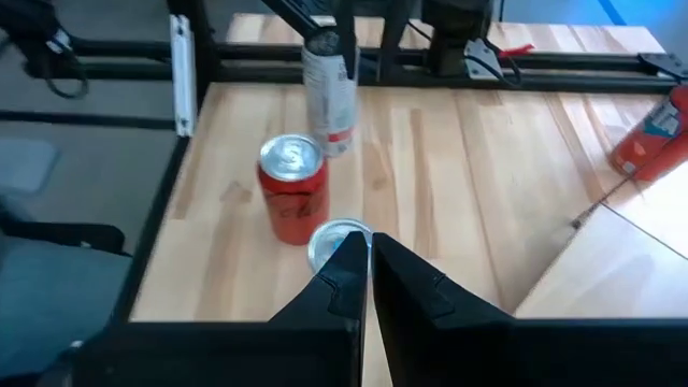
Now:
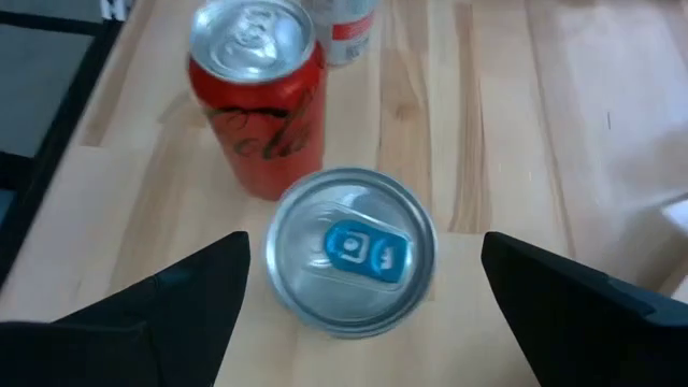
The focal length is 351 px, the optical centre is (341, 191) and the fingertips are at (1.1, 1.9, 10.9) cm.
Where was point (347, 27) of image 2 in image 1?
[338, 134]
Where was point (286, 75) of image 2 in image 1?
[310, 175]
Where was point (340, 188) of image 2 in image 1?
[342, 227]
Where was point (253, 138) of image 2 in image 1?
[291, 207]
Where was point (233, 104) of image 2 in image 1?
[284, 191]
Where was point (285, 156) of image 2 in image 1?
[308, 216]
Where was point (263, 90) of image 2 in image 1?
[299, 183]
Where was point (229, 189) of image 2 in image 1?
[269, 240]
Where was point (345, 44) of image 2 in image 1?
[337, 144]
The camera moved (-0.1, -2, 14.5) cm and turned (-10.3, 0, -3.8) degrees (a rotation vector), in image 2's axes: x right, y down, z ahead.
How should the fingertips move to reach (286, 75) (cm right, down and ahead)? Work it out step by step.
In image 1: (310, 175)
Lens distortion: small
Corrected for the turn = (310, 175) rotated by (10.3, 0, 3.8) degrees = (313, 108)
Disparity in y = 108 - 75 = 33 px
Pixels from centre = 108 - 191 = -83 px
Depth = (focal length * move down - pixels from centre * move ahead) / disparity = (351 * (-2) - (-83) * 14.5) / 33 = (-702 - (-1203.5)) / 33 = 501.5 / 33 = 15.2 cm
Right of the camera = (x - centre x) * depth / focal length = (286 - 341) * 15.2 / 351 = -2.4 cm
Down from the camera = (y - centre y) * depth / focal length = (75 - 191) * 15.2 / 351 = -5.0 cm
Offset = (right, down, depth) - fingertips = (-2.4, -5.0, 15.2) - (1.1, 1.9, 10.9) = (-3.5, -6.9, 4.3) cm
Is that point where the fingertips would close? no
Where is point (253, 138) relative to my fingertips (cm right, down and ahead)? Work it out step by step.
In image 1: (291, 207)
Lens distortion: small
Corrected for the turn = (291, 207) rotated by (10.3, 0, 3.8) degrees = (292, 140)
Disparity in x = 292 - 253 = 39 px
Pixels from centre = 292 - 341 = -49 px
Depth = (focal length * move right - pixels from centre * move ahead) / disparity = (351 * (-0.1) - (-49) * 14.5) / 39 = (-35.1 - (-710.5)) / 39 = 675.4 / 39 = 17.3 cm
Right of the camera = (x - centre x) * depth / focal length = (253 - 341) * 17.3 / 351 = -4.3 cm
Down from the camera = (y - centre y) * depth / focal length = (138 - 191) * 17.3 / 351 = -2.6 cm
Offset = (right, down, depth) - fingertips = (-4.3, -2.6, 17.3) - (1.1, 1.9, 10.9) = (-5.4, -4.5, 6.4) cm
Is that point where the fingertips would close? no
